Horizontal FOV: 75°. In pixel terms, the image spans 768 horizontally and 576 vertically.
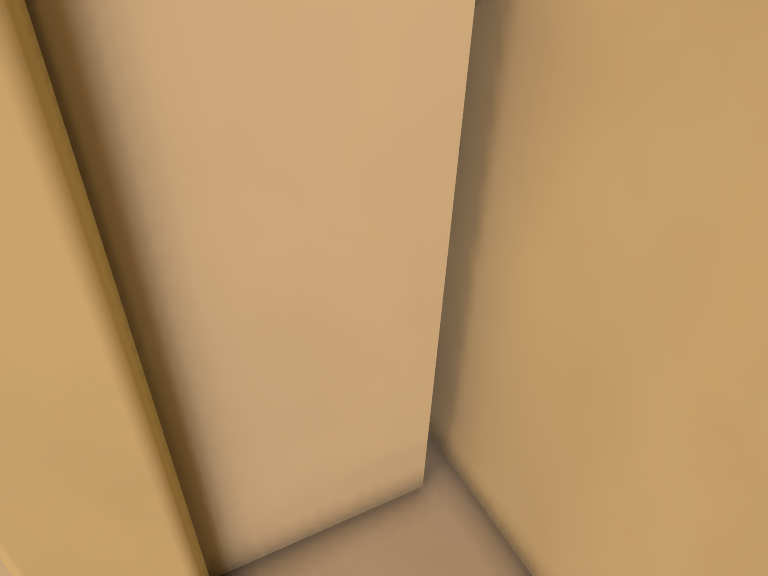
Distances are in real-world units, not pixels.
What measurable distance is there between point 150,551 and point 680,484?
36.2 cm

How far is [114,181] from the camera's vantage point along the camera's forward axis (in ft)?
0.927

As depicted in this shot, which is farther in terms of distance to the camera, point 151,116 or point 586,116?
point 586,116

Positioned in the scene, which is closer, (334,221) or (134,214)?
(134,214)

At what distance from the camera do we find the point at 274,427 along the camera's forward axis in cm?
44.0

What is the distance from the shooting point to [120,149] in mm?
276

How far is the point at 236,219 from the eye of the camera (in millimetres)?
327

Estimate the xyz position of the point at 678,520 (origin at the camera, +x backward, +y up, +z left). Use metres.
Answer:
(-0.335, -0.157, -0.198)

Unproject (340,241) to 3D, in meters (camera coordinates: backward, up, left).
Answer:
(-0.372, 0.035, 0.033)

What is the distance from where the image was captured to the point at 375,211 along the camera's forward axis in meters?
0.373

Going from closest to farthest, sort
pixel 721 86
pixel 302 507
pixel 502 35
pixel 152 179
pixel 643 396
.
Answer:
pixel 721 86, pixel 152 179, pixel 643 396, pixel 502 35, pixel 302 507

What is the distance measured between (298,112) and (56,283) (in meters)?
0.166

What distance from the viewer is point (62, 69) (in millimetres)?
247

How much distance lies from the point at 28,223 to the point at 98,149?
7.7 centimetres

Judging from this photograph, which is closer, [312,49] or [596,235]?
[312,49]

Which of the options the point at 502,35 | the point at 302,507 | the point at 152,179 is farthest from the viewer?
the point at 302,507

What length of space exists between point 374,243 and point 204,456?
230 mm

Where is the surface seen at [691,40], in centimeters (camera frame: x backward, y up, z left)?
(-25.8, 12.8, -16.0)

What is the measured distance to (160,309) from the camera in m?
0.334

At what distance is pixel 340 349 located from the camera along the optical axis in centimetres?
42.8

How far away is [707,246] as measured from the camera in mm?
275

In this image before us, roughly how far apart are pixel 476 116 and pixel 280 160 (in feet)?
0.640

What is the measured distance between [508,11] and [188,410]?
388 millimetres
